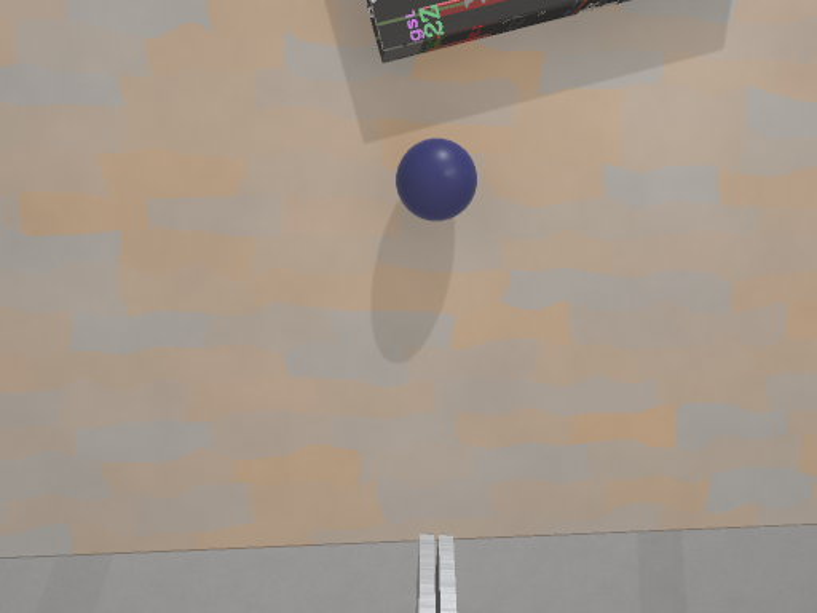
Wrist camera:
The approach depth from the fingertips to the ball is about 19.4 cm.
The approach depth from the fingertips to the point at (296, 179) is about 22.6 cm.
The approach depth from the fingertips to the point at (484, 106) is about 25.6 cm.
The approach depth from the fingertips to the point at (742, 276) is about 23.2 cm.
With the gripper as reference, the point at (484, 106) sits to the right.
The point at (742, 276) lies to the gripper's right.
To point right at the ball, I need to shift 0.3 cm to the right and 2.2 cm up.
